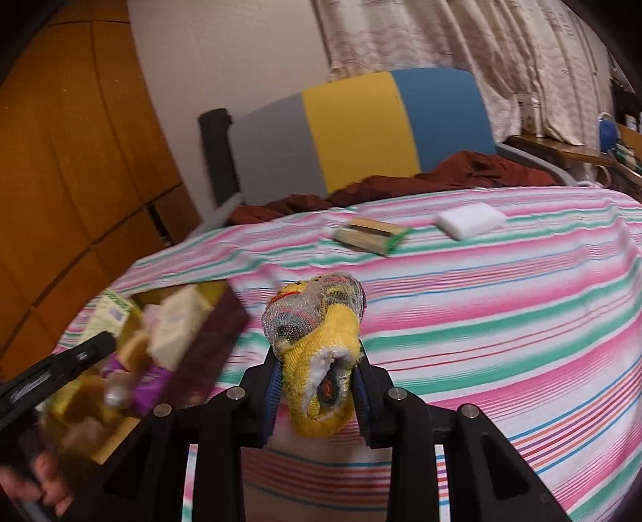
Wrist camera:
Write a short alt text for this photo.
A black gripper holds a yellow item with a mesh-like covering above a striped bed, with a box of assorted items to the left.

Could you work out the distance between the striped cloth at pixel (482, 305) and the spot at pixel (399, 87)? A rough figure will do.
94 cm

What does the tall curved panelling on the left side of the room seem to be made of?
Wood or wood veneer

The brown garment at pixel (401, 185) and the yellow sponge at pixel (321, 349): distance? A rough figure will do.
45 cm

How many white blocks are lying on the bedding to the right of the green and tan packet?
There is one white block there.

